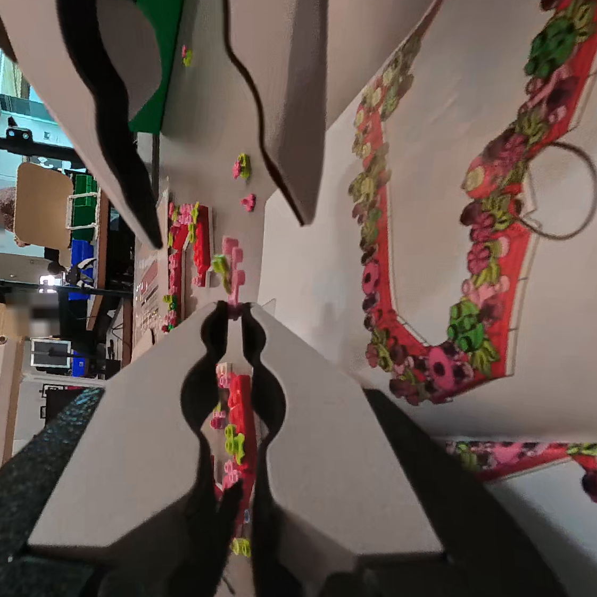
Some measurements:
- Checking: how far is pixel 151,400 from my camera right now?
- About 0.086 metres.
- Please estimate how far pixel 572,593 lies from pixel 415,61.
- 0.142 metres
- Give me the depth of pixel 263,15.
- Its depth is about 0.104 metres.
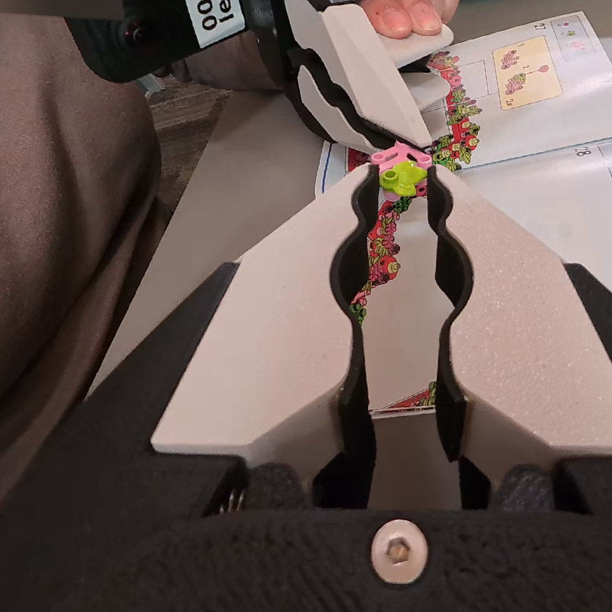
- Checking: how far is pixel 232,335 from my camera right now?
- About 0.086 metres.
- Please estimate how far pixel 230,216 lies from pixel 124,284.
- 0.107 metres
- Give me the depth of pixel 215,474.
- Its depth is about 0.070 metres.
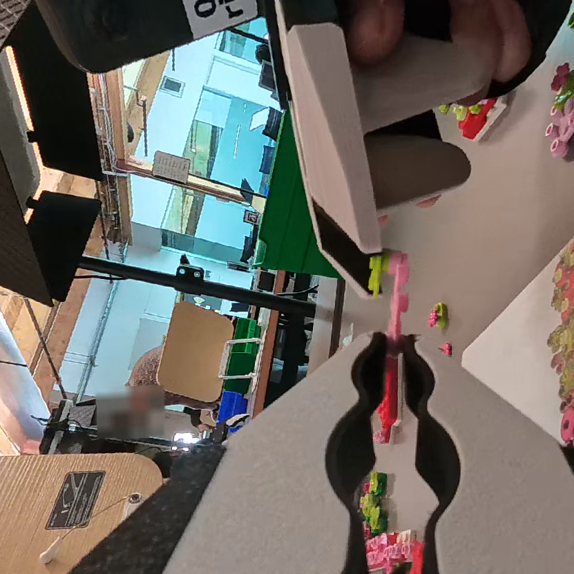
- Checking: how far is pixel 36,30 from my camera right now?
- About 0.712 metres.
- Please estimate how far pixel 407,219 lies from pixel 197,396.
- 1.737 metres
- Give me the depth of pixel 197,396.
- Its depth is about 2.060 metres.
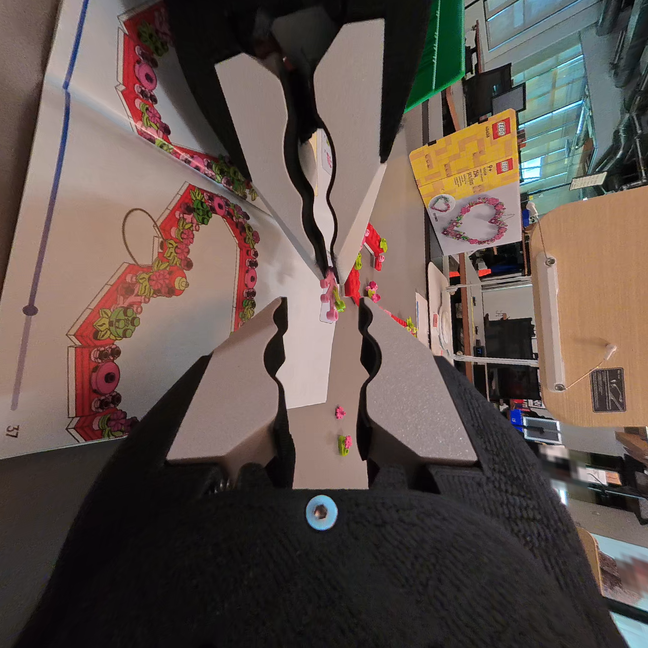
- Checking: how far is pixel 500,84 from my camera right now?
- About 3.149 metres.
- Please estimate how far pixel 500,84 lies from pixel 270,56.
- 4.536 metres
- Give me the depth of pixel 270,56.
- Its depth is about 0.110 metres.
